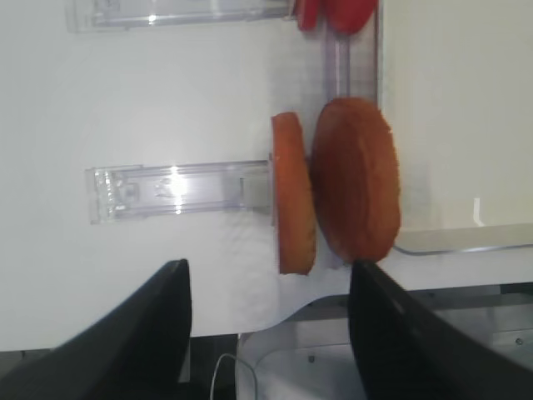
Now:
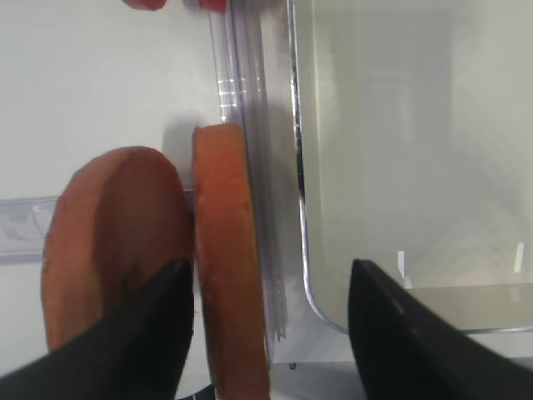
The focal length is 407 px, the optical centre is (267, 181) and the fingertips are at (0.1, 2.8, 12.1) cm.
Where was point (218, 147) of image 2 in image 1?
[364, 107]
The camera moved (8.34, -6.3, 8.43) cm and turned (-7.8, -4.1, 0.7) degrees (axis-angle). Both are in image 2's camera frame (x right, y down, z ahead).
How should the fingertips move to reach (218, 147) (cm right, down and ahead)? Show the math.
Match in image 1: (364, 107)
Lens distortion: small
Corrected for the turn = (364, 107) rotated by (7.8, 4.1, -0.7) degrees = (398, 44)
Parallax in x = 398 − 218 = 180 px
Pixels from centre = 398 − 267 = 131 px
Depth = (focal length × move right − pixels from centre × move ahead) ÷ parallax = (407 × 8.34 − 131 × 8.43) ÷ 180 = (3394.38 − 1104.33) ÷ 180 = 2290.05 ÷ 180 = 12.7 cm
Right of the camera = (x − centre x) × depth ÷ focal length = (218 − 267) × 12.7 ÷ 407 = -1.5 cm
Down from the camera = (y − centre y) × depth ÷ focal length = (147 − 181) × 12.7 ÷ 407 = -1.1 cm
Offset = (right, down, depth) − fingertips = (-1.5, -1.1, 12.7) − (0.1, 2.8, 12.1) = (-1.6, -3.9, 0.6) cm
Between the fingers? no
